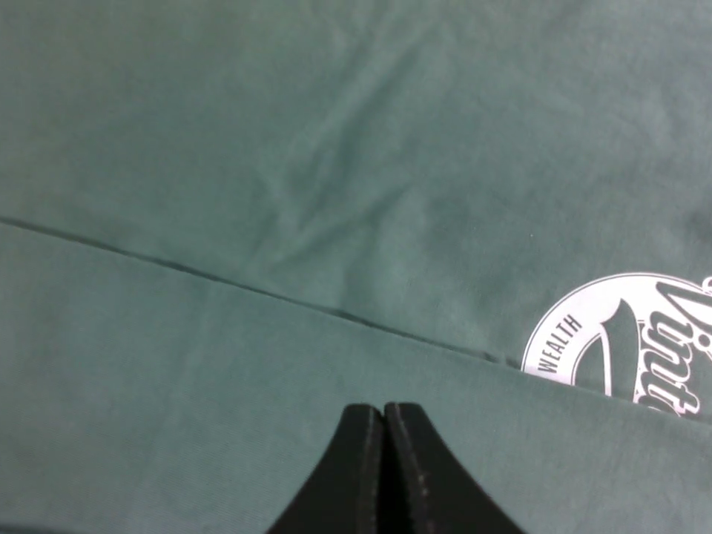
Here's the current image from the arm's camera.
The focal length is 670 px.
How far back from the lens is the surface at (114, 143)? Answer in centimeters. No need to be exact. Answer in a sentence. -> Relative to the camera, the surface at (114, 143) sits at a depth of 27 cm.
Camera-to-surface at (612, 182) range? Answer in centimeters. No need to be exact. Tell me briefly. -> The depth at the surface at (612, 182) is 24 cm.
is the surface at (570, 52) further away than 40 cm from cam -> No
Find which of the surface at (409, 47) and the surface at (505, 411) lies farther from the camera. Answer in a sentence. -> Of the surface at (409, 47) and the surface at (505, 411), the one with the larger depth is the surface at (409, 47).
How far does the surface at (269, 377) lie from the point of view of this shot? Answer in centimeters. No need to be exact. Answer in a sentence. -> Seen from the camera, the surface at (269, 377) lies at a depth of 24 cm.
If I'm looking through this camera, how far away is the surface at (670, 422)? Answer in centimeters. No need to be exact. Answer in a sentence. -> The camera is separated from the surface at (670, 422) by 21 cm.
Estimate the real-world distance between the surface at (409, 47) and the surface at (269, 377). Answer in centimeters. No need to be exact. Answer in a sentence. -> As the crow flies, the surface at (409, 47) to the surface at (269, 377) is 13 cm.
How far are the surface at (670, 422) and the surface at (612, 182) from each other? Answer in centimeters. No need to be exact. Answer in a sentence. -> The 3D distance between the surface at (670, 422) and the surface at (612, 182) comes to 8 cm.
